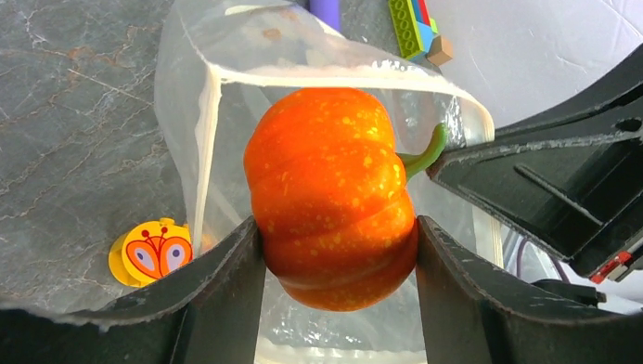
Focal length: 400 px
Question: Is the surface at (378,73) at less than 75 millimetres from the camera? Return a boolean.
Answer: false

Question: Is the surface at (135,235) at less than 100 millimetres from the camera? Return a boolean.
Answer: false

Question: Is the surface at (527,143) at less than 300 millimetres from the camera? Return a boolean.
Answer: true

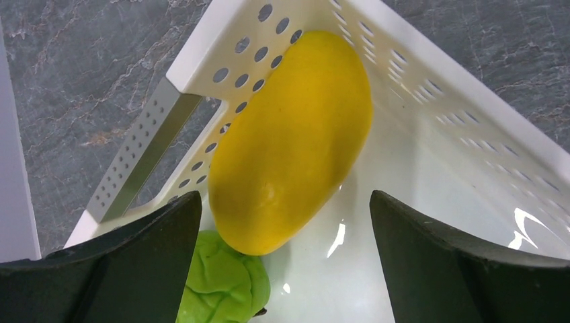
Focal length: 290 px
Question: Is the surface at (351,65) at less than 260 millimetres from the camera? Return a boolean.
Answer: true

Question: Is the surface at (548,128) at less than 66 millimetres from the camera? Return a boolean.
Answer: false

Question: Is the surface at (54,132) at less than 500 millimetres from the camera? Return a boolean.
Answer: true

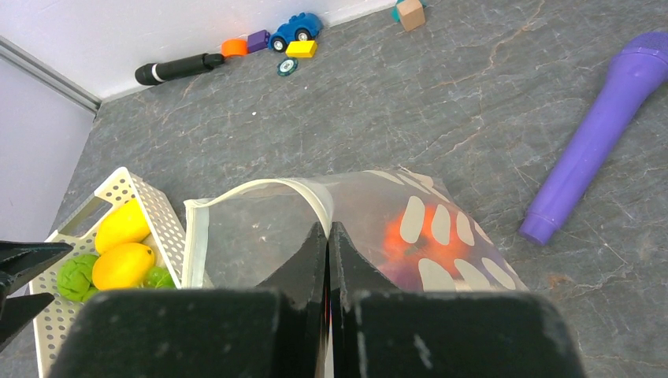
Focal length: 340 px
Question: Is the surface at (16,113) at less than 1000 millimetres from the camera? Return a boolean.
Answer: true

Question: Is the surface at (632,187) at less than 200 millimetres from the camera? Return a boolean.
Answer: false

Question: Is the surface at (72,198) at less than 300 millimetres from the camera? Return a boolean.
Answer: false

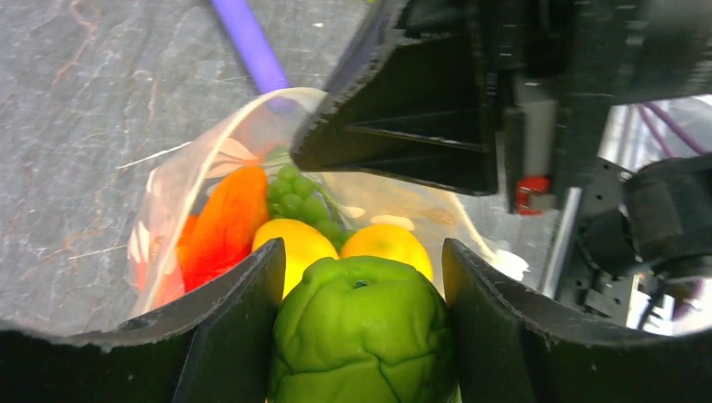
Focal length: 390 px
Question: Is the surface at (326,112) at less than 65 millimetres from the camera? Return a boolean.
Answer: false

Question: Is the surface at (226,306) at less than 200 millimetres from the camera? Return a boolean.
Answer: true

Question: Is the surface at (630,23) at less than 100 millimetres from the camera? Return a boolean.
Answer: true

